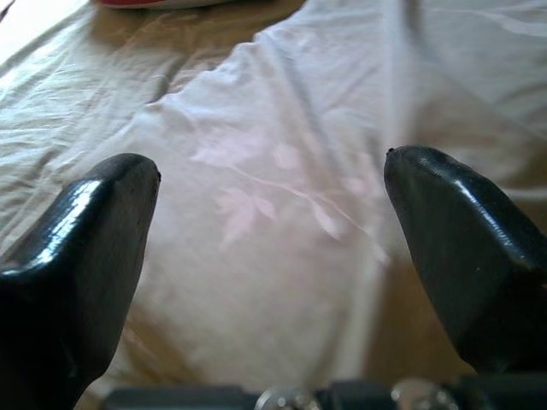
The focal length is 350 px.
Input: Which is the more faraway one, the spot at (15,212) or the spot at (526,169)?
Output: It's the spot at (15,212).
Input: Is the spot at (161,312) more distant from the camera than 10 cm? Return a boolean.
Output: True
Input: Guess how far the spot at (257,281) is from the lens. Answer in cm. Roughly is fine.
Output: About 17 cm.
Input: dist the spot at (7,64) to the spot at (15,212)? Answer in cm. Roughly is fine.
Output: Straight line: 38 cm.
